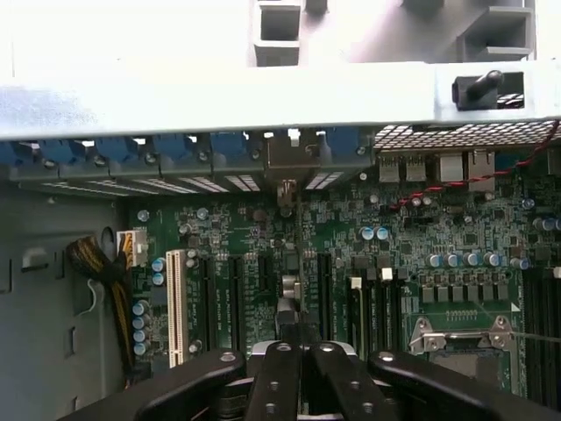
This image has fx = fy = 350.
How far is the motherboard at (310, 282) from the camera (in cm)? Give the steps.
Real size: about 27.6 cm
Opposite edges: (132, 281), (531, 284)
Size in pixels = sqrt((531 - 132)^2 + (284 - 281)^2) = 399 px
Depth = focal length * real size / size in pixels = 350 * 27.6 / 399 = 24.2 cm
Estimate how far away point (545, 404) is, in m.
0.236
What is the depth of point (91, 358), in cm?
20.0
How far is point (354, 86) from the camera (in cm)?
9.2
